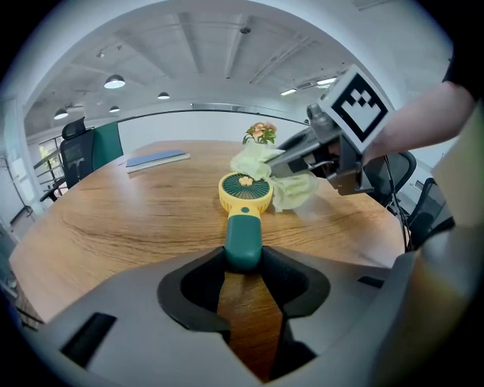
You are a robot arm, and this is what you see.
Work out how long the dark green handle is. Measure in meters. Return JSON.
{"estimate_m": 0.053}
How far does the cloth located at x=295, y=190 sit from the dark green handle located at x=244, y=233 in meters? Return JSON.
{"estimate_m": 0.109}
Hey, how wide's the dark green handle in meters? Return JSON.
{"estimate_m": 0.033}
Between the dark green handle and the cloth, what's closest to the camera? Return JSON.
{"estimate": "dark green handle"}
